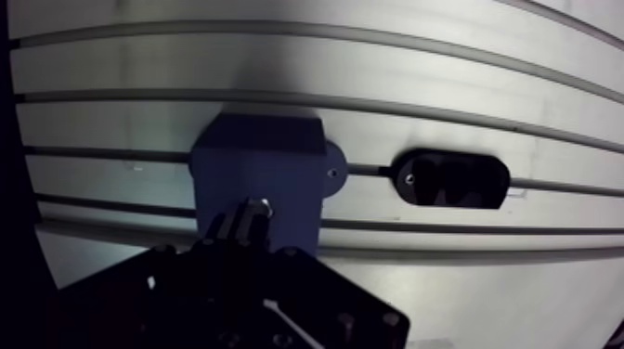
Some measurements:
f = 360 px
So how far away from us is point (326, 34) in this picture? It's roughly 0.231 m from the lens.
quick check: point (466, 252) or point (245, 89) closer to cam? Pretty sure it's point (245, 89).
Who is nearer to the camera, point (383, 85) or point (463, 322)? Point (383, 85) is nearer the lens.
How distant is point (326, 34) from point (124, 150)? That's roughly 0.184 m.
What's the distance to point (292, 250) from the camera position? Approximately 0.131 m.
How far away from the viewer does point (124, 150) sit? 0.266 m.
